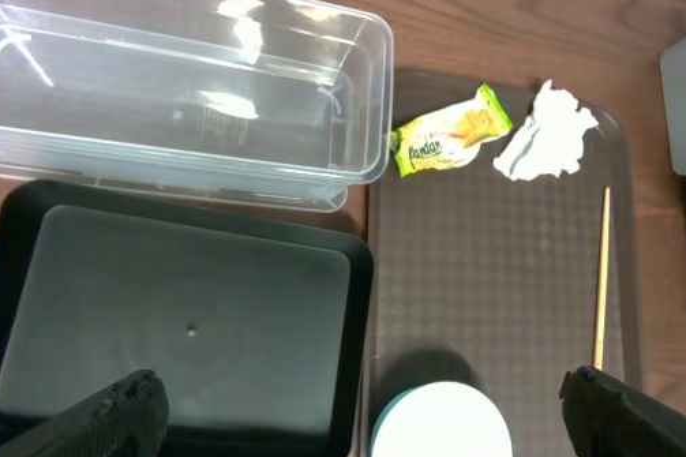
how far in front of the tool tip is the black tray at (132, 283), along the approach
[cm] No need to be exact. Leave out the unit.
22
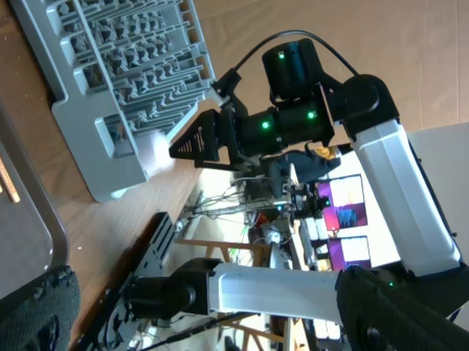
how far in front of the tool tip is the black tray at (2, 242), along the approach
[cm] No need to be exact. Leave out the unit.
22
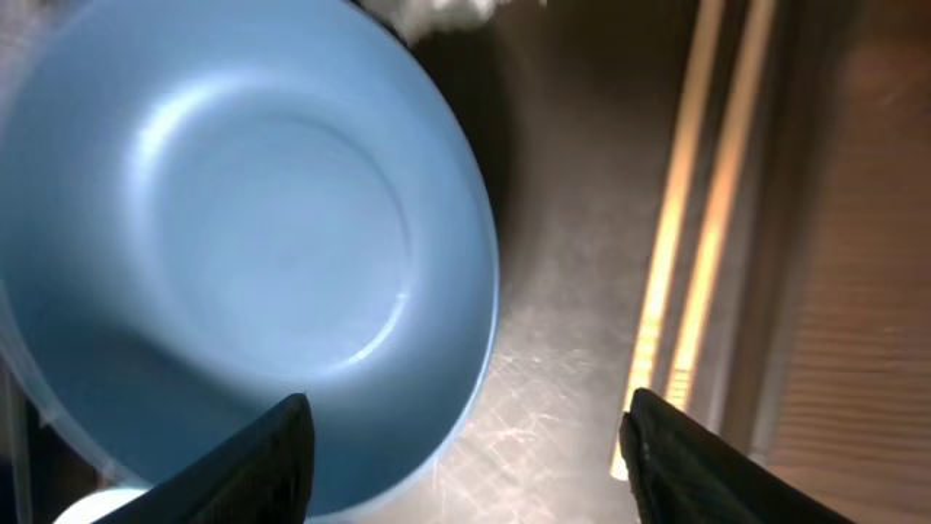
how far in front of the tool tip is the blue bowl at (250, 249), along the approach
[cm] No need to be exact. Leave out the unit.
12
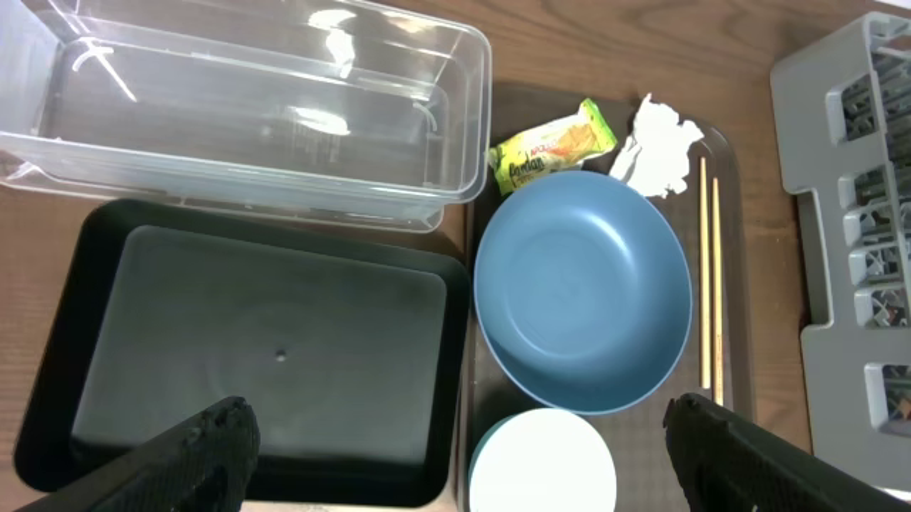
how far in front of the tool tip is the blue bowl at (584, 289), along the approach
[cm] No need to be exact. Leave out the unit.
30
